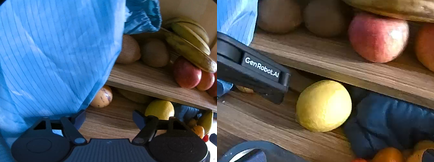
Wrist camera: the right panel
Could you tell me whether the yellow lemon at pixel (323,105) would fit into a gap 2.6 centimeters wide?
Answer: no
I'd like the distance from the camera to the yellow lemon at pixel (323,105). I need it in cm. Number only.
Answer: 24.5
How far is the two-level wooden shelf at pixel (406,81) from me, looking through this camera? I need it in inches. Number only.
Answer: 9.5
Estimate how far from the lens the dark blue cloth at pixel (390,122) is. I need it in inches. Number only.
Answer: 9.5
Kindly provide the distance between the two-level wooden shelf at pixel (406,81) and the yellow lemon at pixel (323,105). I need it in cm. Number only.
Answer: 8.7
